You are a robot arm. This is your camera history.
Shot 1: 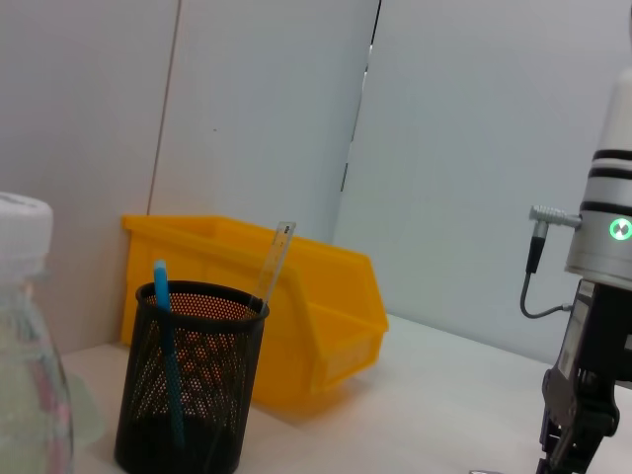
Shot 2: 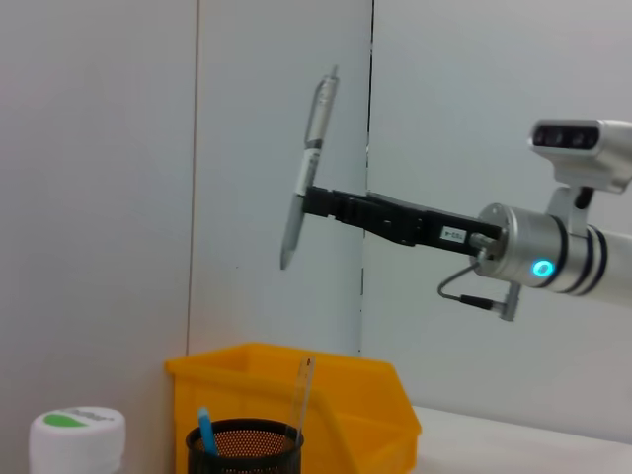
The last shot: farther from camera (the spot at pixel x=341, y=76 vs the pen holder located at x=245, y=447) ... spot at pixel x=341, y=76
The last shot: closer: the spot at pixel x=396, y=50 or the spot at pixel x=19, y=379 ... spot at pixel x=19, y=379
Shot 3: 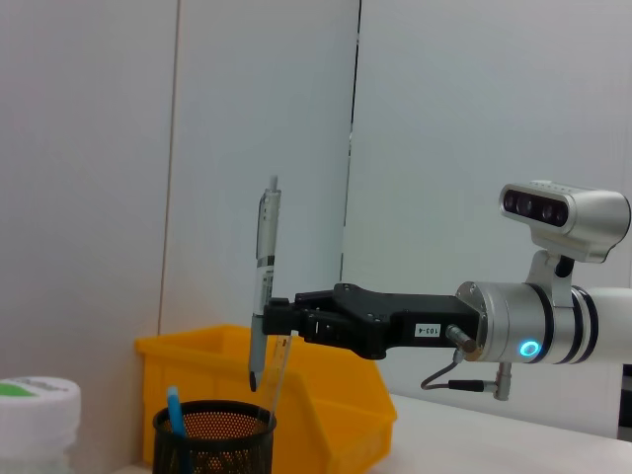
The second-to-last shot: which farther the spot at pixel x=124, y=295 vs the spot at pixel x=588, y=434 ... spot at pixel x=588, y=434
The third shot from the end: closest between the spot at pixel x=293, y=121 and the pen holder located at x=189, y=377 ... pen holder located at x=189, y=377
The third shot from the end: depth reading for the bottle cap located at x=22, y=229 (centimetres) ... 14.5
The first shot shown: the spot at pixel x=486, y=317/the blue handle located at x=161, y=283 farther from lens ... spot at pixel x=486, y=317
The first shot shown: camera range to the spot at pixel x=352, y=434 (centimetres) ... 46.4
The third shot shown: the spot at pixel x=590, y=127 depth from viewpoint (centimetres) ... 79.0
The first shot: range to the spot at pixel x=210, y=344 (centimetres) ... 33.9
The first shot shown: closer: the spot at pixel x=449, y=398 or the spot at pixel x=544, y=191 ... spot at pixel x=449, y=398
